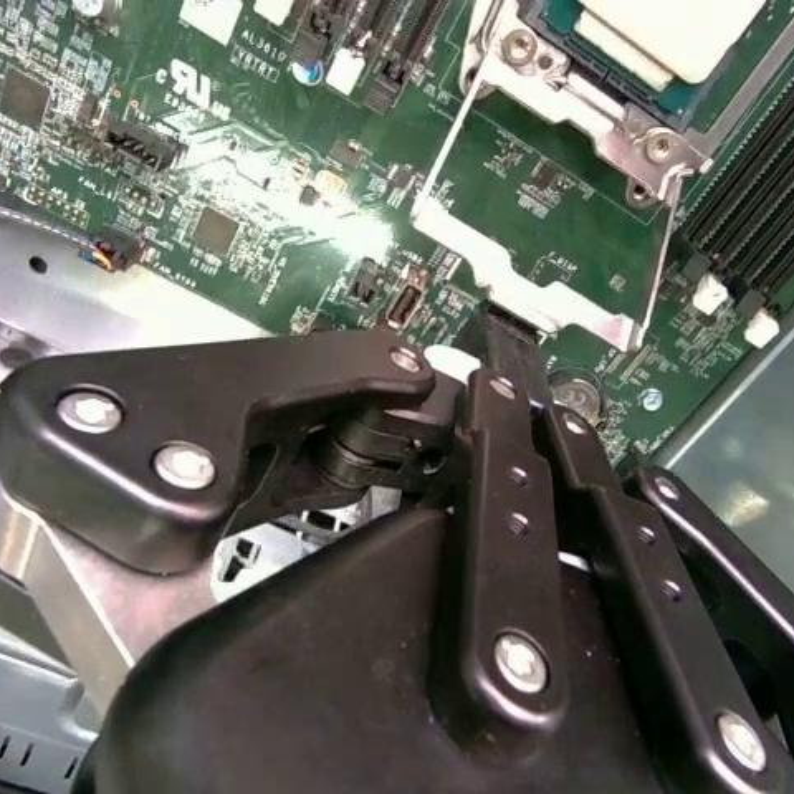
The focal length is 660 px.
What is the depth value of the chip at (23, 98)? 17.5cm.
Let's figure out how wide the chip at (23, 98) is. 1.1cm.
